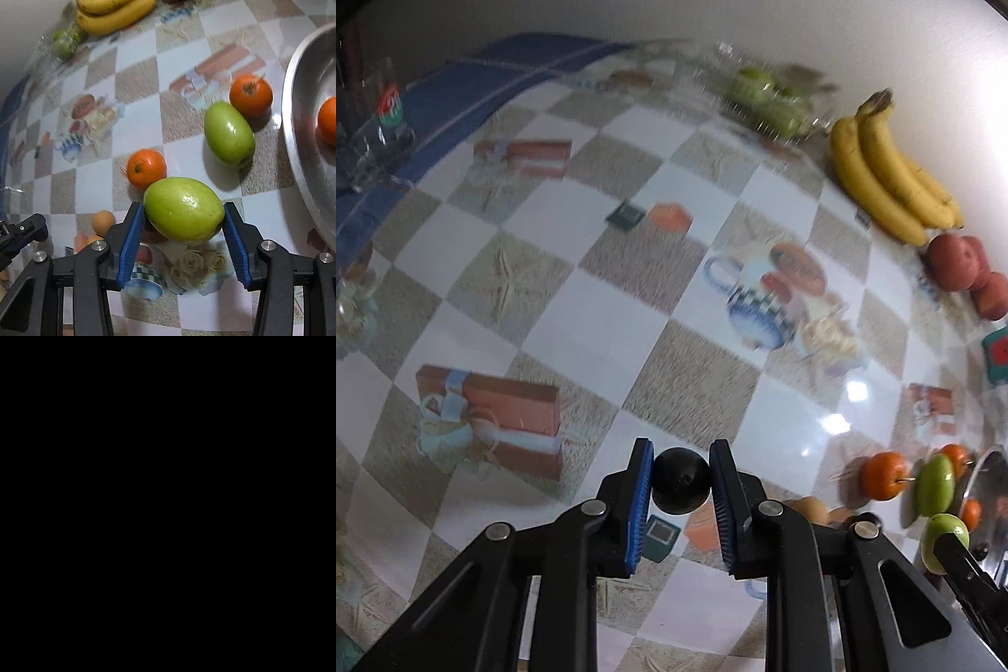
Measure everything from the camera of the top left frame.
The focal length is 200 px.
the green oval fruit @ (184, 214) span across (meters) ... 0.040
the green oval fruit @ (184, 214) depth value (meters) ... 0.106
